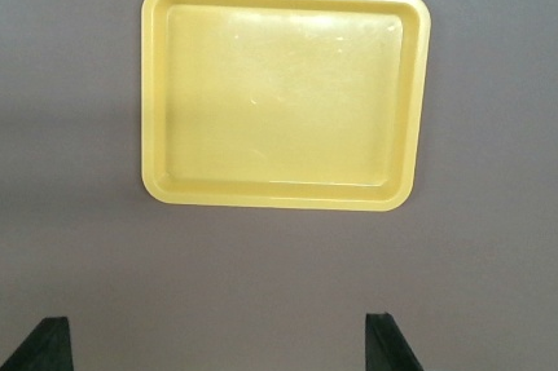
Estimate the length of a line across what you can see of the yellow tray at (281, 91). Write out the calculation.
Real size: about 33.3 cm
Opposite edges: (143, 91), (421, 103)
Apparent size = sqrt((421 - 143)^2 + (103 - 91)^2) = 278 px
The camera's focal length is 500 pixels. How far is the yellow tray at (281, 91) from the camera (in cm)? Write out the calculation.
Depth = focal length * real size / apparent size = 500 * 33.3 / 278 = 59.9 cm
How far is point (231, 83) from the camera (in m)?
0.617
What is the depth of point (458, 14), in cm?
59.9
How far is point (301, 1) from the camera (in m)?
0.585
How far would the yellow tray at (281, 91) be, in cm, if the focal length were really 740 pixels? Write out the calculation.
Depth = focal length * real size / apparent size = 740 * 33.3 / 278 = 88.6 cm
